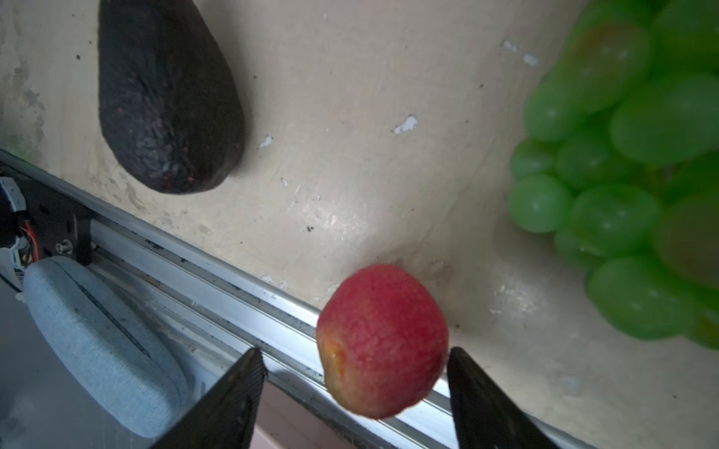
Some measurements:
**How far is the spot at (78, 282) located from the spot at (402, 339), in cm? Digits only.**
26.4

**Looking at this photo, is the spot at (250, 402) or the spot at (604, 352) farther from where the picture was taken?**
spot at (604, 352)

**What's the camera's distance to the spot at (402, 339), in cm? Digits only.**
8.5

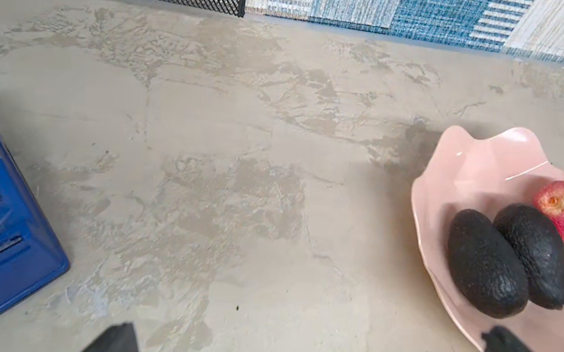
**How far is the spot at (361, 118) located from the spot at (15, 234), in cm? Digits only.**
35.3

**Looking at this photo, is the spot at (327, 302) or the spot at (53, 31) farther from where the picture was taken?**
spot at (53, 31)

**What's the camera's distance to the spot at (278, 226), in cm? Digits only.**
38.4

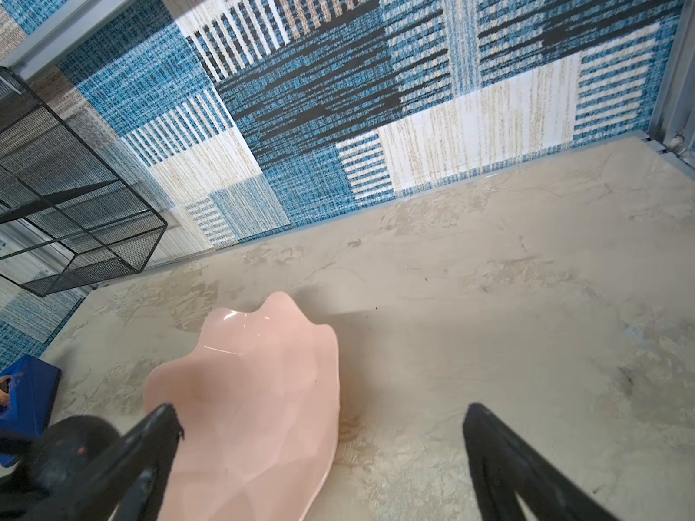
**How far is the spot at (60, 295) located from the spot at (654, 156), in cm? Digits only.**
120.5

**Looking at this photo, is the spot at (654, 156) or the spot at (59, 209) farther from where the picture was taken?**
spot at (59, 209)

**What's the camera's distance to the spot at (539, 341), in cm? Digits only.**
28.8

